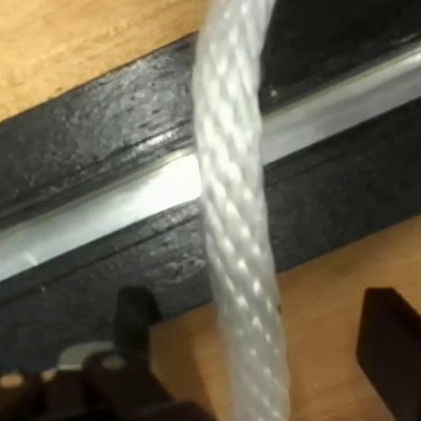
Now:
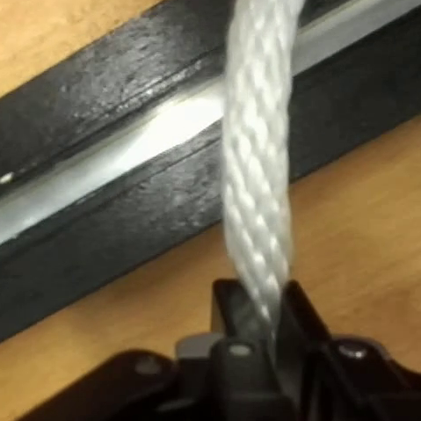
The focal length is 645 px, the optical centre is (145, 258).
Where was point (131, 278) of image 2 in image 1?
hidden
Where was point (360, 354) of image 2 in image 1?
on the gripper
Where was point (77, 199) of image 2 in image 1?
out of view
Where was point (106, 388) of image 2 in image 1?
on the gripper
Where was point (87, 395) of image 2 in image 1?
on the gripper
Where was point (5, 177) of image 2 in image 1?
out of view
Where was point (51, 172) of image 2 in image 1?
out of view
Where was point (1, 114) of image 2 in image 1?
out of view
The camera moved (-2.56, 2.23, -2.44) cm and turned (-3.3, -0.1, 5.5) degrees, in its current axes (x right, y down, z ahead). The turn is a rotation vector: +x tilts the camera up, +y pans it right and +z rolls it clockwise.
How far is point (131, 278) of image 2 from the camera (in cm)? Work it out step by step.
In image 1: hidden, so can't triangulate
Depth ≈ 25.5 cm
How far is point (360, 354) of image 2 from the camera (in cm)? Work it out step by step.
In image 1: it moves with the camera, so can't triangulate
Depth ≈ 12.7 cm
